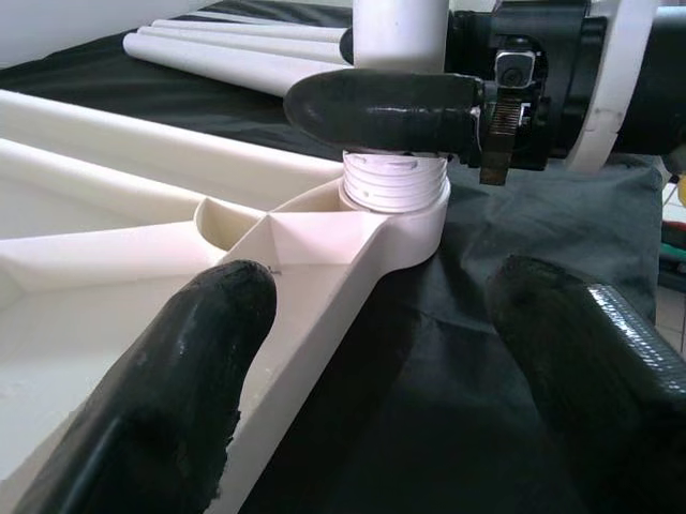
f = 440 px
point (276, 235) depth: 206 mm
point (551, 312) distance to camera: 76 mm
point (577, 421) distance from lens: 68 mm
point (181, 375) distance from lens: 61 mm
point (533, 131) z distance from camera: 142 mm
